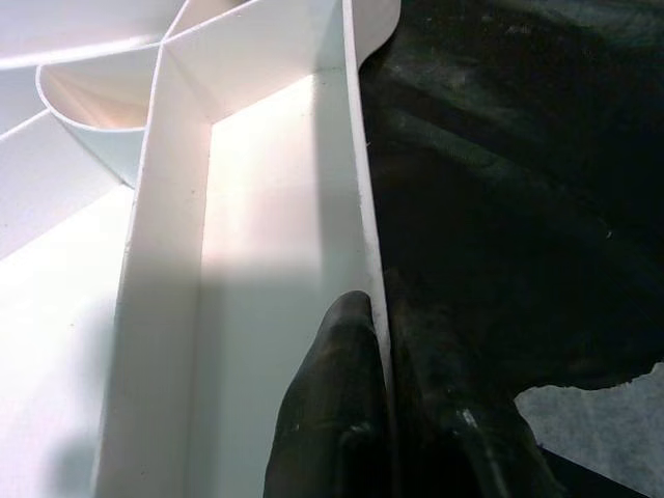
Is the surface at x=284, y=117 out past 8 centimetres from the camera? Yes.
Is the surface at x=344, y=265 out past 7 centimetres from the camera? Yes.
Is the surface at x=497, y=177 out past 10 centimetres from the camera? Yes.
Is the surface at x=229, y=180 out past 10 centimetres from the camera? Yes.
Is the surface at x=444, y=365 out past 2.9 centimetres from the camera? Yes.
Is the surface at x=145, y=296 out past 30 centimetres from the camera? No.
